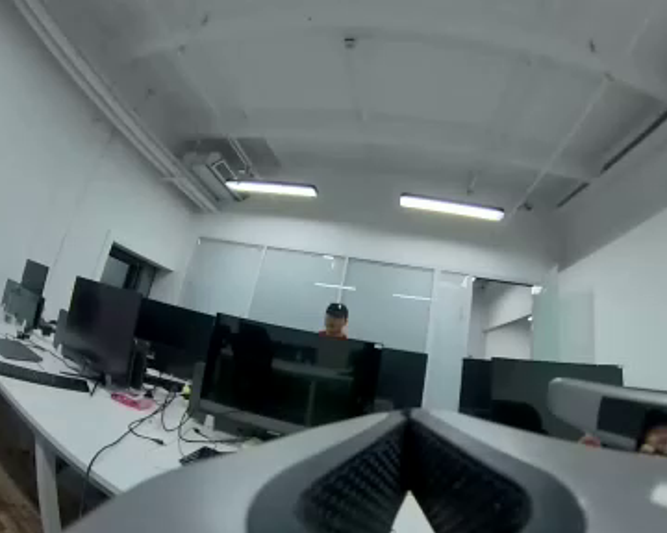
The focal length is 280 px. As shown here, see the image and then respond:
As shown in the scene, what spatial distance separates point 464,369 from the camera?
3.519ft

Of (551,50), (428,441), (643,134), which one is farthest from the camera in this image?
(643,134)

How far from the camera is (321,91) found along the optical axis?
2673mm

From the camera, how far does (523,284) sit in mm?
3051

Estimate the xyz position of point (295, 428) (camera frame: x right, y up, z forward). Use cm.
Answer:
(-13.8, -51.1, 82.4)

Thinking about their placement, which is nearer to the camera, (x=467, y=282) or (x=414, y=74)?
(x=414, y=74)

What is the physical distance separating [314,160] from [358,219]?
1054 millimetres

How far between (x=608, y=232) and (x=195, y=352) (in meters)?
3.691

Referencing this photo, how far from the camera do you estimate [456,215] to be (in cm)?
350.0

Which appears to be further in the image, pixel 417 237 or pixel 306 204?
pixel 306 204

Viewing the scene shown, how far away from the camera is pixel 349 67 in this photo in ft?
7.374

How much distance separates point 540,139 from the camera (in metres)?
2.311

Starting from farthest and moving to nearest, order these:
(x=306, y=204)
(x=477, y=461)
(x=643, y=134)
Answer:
1. (x=306, y=204)
2. (x=643, y=134)
3. (x=477, y=461)

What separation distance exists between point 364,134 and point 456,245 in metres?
1.809

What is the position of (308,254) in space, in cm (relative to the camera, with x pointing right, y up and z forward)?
(-33.6, 16.1, 377.8)

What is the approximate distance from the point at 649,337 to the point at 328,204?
3.903 m

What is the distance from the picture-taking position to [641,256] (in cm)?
147.4

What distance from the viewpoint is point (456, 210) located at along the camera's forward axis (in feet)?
9.013

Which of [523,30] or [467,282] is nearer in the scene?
[523,30]

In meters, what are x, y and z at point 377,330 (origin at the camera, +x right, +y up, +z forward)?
(0.510, -0.776, 3.284)

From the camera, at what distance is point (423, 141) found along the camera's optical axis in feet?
8.997

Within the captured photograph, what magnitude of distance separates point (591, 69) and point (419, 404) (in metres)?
2.486

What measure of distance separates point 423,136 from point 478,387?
8.630 feet
